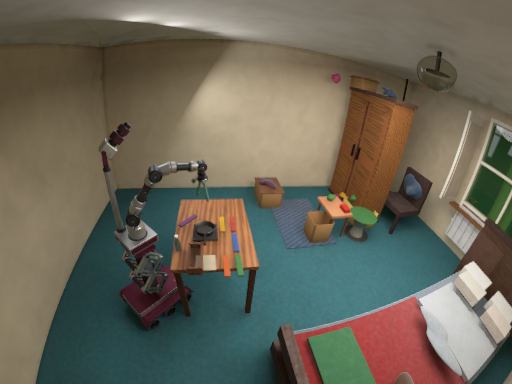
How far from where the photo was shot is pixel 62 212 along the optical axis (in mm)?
2070

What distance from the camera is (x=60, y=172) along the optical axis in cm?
203.4

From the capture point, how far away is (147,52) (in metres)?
2.845

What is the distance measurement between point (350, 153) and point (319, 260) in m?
2.032

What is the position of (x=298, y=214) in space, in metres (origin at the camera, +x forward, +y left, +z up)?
(3.756, -0.717, -0.380)

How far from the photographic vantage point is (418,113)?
3.832m

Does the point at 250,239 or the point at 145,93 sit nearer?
the point at 250,239

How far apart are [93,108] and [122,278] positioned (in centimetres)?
258.7

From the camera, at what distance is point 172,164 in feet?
4.785

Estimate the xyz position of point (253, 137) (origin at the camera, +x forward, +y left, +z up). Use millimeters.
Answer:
(3966, 45, 976)

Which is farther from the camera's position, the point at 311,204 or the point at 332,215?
the point at 311,204

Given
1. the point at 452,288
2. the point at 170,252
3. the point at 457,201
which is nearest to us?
the point at 452,288

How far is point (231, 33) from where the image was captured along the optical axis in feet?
8.094

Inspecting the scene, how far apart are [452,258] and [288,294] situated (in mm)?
3235

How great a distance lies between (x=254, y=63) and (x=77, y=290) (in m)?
4.128

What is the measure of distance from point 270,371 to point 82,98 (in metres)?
4.016

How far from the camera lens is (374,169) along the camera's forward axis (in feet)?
10.409

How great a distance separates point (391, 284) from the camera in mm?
2498

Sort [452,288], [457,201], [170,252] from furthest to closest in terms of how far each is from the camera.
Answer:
[457,201] → [170,252] → [452,288]

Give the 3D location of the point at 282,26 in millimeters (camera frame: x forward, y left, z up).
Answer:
(1847, -268, 1671)

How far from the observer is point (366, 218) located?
316.2cm

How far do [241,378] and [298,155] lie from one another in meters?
3.781

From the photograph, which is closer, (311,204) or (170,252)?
(170,252)
